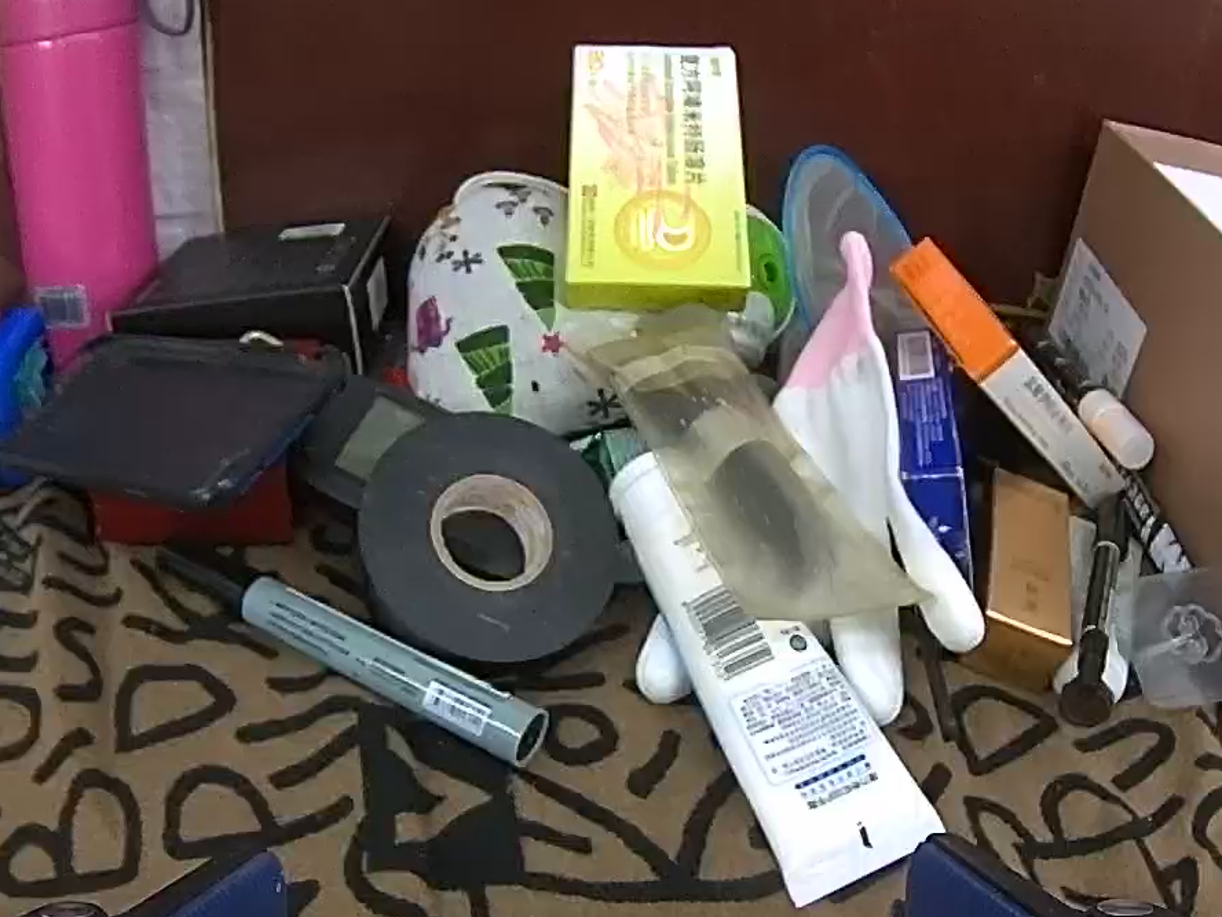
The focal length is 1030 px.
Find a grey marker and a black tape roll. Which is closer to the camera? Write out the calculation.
Grey marker: at (374, 656), depth ≈ 27.7 cm
Black tape roll: at (487, 534), depth ≈ 30.7 cm
Comparison: 27.7 < 30.7
Closer to the camera: grey marker
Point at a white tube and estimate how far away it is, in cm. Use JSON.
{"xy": [780, 690], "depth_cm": 26.9}
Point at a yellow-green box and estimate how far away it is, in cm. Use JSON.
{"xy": [657, 181], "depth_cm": 36.1}
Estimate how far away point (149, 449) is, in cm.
28.2
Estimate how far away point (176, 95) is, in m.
0.39
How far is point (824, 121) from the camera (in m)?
0.41
